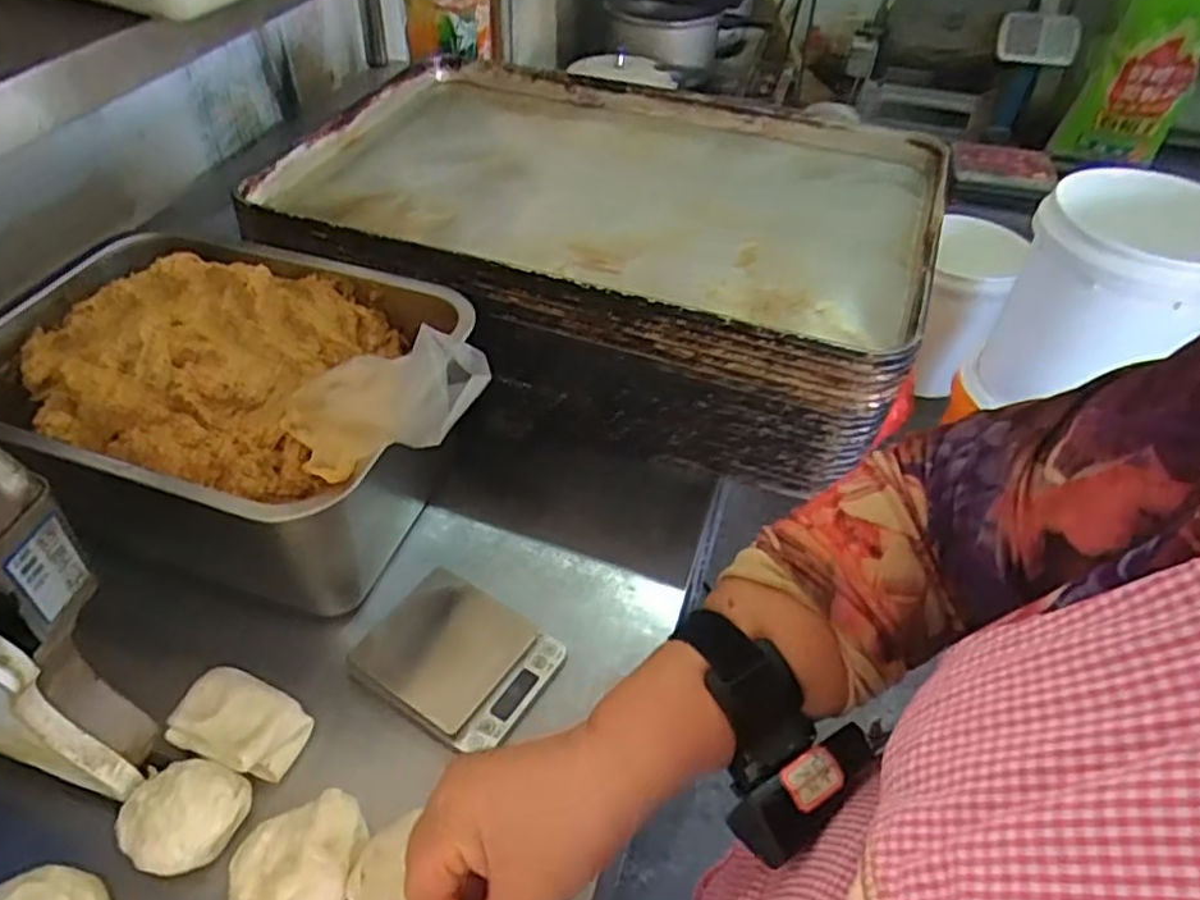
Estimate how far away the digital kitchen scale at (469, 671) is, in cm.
55.6
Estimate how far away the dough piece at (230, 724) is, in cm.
50.7
